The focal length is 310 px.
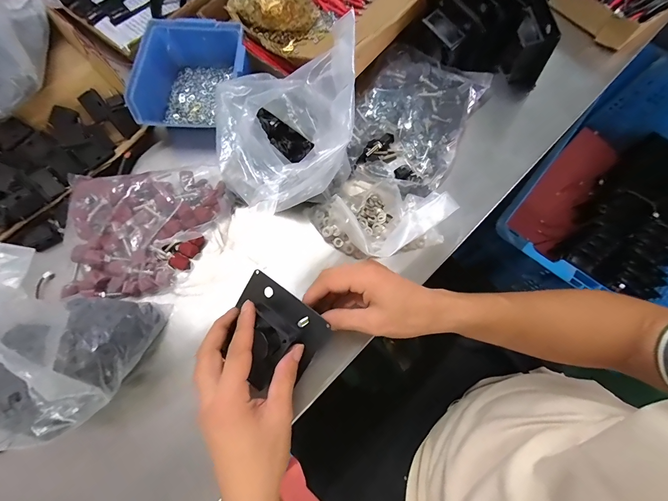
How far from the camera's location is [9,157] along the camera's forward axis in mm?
351

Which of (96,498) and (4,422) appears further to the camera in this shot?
(96,498)

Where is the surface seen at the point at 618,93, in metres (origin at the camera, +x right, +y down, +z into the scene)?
(0.725, -0.400, 0.794)

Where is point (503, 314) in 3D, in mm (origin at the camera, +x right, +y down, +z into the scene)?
(164, 62, 300)

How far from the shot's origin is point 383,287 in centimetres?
28.1

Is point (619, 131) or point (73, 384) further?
point (619, 131)

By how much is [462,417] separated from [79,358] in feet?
1.455

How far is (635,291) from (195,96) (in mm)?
906

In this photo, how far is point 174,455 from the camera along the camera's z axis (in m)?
0.332

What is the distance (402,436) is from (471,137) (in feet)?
1.607

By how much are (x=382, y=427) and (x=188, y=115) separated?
1.892 ft

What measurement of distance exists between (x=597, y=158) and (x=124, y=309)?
40.48 inches

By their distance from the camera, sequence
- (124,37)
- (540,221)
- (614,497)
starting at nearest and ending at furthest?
(614,497)
(124,37)
(540,221)

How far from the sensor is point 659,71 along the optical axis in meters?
0.698

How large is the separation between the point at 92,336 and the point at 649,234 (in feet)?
3.332

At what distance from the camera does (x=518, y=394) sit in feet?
1.353

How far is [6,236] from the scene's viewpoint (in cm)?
36.8

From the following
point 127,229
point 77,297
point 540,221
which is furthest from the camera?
point 540,221

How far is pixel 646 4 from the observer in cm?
42.8

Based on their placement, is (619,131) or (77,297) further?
(619,131)

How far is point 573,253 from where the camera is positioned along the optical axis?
2.253 ft

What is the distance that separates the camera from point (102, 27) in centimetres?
46.9

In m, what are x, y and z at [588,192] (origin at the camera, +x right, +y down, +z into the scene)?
(0.624, -0.141, 0.761)
